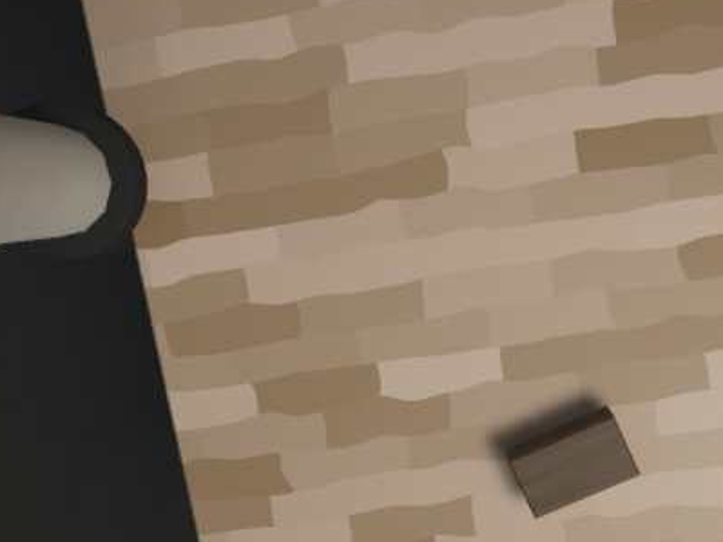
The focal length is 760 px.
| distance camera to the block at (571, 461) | 0.428 m. |
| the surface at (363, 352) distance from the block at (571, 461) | 0.140 m. |
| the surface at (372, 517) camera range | 0.472 m. |
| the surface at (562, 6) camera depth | 0.429 m. |
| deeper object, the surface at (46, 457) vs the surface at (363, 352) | The surface at (46, 457). |
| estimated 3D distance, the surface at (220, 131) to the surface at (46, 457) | 0.989 m. |
